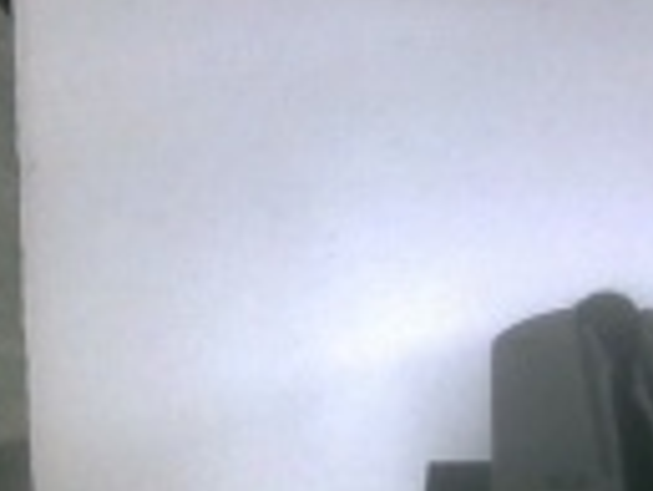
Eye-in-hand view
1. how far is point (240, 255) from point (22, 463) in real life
21.3 cm
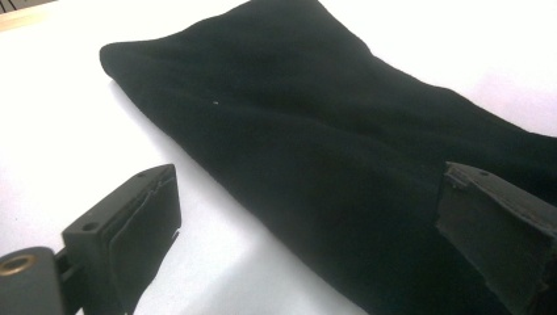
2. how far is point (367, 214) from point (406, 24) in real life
24.6 cm
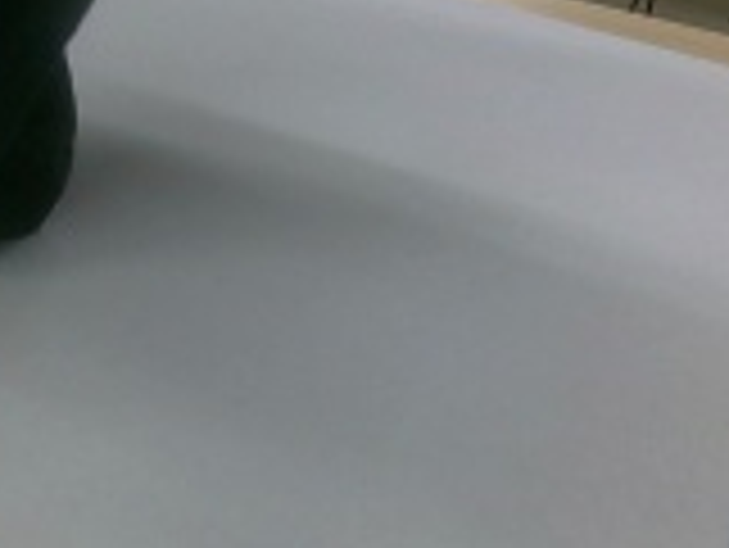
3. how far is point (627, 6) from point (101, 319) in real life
142.8 cm
